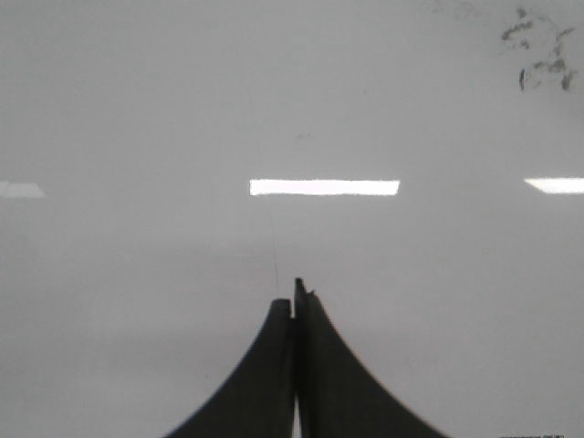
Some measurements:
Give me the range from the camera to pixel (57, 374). 30.2 cm.
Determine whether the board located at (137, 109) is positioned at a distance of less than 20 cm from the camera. No.
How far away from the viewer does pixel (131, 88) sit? 32.4 cm.
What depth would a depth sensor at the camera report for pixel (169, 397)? 30.0 cm.
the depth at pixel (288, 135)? 31.9 cm.
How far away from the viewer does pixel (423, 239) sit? 31.1 cm.
